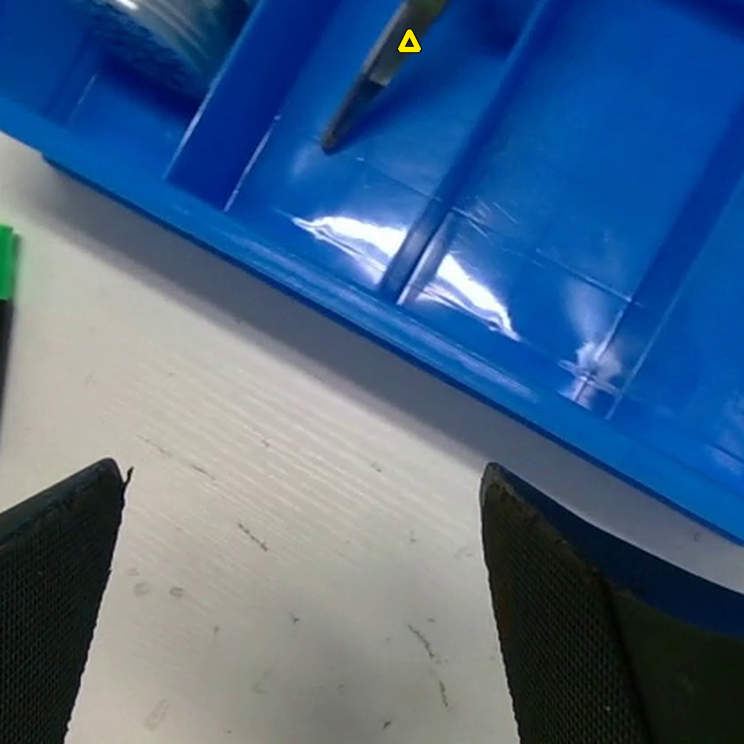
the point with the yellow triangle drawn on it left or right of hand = right
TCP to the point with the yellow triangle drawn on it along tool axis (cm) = 17.8
